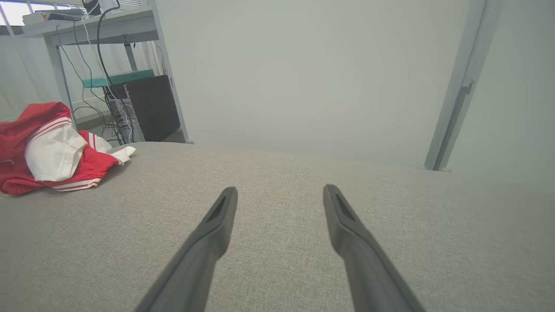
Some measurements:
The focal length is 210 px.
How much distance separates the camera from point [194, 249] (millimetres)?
71 millimetres
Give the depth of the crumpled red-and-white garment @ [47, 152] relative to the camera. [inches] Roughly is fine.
15 inches
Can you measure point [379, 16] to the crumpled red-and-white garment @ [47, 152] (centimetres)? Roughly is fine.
81 centimetres
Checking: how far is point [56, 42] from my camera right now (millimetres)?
1114 millimetres
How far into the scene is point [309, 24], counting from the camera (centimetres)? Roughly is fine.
63 centimetres
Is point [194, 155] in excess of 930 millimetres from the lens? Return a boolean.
False
